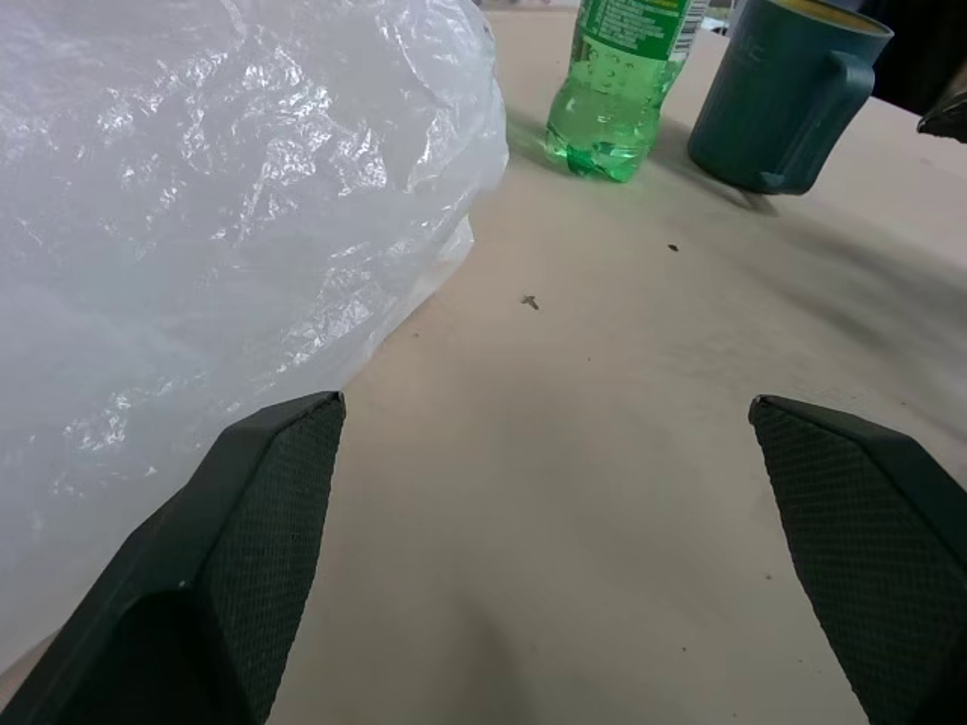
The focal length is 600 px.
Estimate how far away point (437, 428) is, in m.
0.167
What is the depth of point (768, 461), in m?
0.098
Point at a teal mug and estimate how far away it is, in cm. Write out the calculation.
Location: (793, 82)
Endpoints: (719, 67), (849, 121)
Size in pixels = sqrt((849 - 719)^2 + (121 - 67)^2) = 141 px
True size ≈ 7.7 cm
Depth = focal length * true size / size in pixels = 600 * 7.7 / 141 = 32.8 cm
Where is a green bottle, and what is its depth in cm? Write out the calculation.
Location: (632, 44)
Endpoints: (569, 66), (665, 93)
Size in pixels = sqrt((665 - 569)^2 + (93 - 66)^2) = 100 px
True size ≈ 5.0 cm
Depth = focal length * true size / size in pixels = 600 * 5.0 / 100 = 30.0 cm
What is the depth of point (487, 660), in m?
0.126
